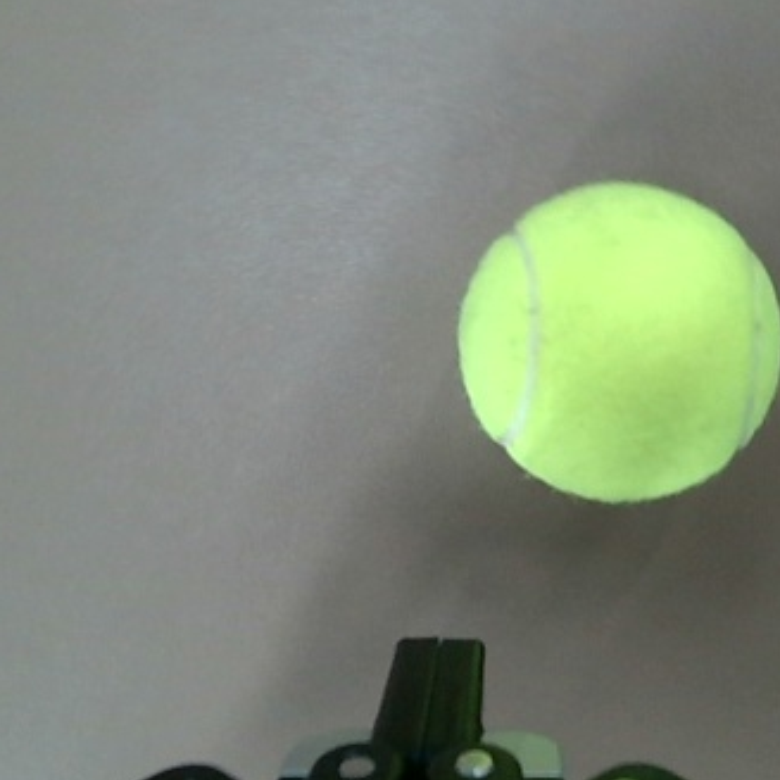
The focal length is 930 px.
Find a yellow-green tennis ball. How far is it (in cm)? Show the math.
Position in the image: (621, 322)
Edges: (508, 234), (738, 451)
Apparent span = √((738 − 508)² + (451 − 234)²) = 316 px
True span ≈ 5.7 cm
Depth = focal length × true span / apparent span = 930 × 5.7 / 316 = 16.8 cm
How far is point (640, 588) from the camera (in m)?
0.21
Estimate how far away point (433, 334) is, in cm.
20.5
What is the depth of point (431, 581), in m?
0.21
